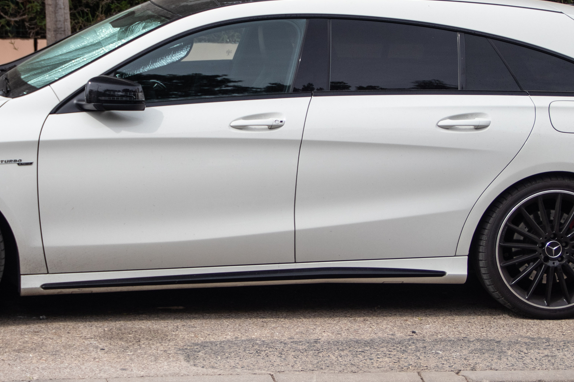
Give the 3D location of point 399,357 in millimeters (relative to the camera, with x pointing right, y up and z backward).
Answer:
(513, -765, -4745)

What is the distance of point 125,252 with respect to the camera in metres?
4.79

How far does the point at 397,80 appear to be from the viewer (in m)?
5.07

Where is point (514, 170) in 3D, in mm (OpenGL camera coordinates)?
(1118, 105, -5047)

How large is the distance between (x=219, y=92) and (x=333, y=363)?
1.38 meters

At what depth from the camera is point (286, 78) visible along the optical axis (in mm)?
4938

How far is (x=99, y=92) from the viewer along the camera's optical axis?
15.0 ft

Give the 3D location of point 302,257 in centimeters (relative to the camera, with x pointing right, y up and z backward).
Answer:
(7, -33, -498)

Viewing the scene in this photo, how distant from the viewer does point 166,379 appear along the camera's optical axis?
14.3ft

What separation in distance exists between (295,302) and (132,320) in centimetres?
92

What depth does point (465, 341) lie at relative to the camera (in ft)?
16.4

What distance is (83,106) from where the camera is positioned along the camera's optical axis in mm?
4696

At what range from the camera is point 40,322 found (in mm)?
5046

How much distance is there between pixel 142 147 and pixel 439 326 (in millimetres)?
1769

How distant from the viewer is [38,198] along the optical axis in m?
4.66

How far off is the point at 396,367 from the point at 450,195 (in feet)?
3.07

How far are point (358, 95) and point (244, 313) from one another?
129cm

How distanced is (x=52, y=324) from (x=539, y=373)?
2.32 meters
